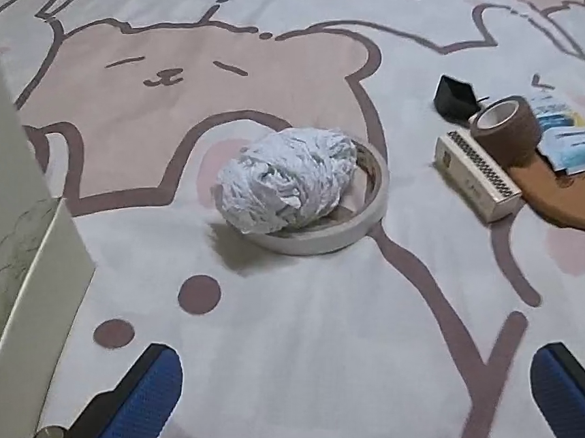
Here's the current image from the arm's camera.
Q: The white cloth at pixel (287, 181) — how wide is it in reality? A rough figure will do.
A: 2 inches or so.
